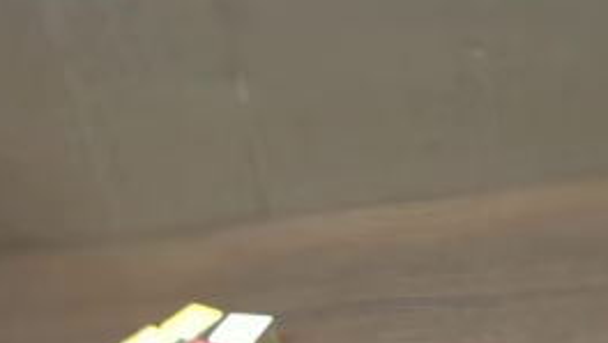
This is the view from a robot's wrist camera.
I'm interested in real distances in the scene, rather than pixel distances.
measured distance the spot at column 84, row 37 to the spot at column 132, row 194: 14 cm
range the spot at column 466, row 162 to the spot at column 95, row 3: 32 cm
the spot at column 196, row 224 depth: 68 cm
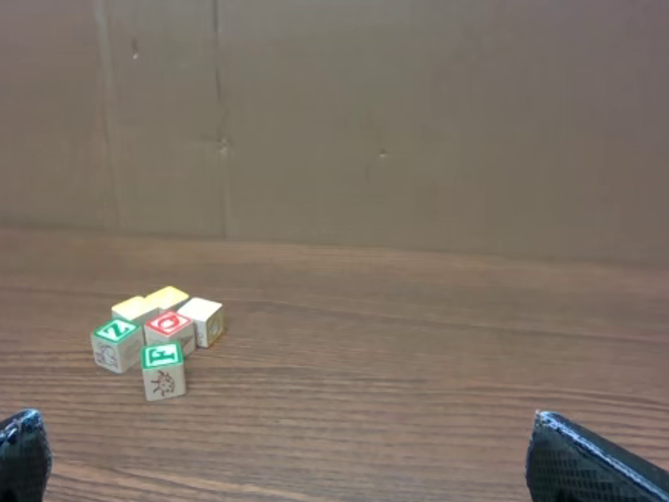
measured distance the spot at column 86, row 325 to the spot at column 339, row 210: 32 cm
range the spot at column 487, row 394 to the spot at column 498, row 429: 4 cm
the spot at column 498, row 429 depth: 36 cm
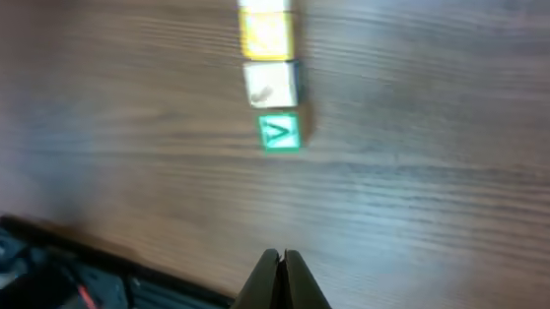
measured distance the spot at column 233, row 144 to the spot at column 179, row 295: 20 cm
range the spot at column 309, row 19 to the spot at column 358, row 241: 18 cm
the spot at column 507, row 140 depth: 20 cm
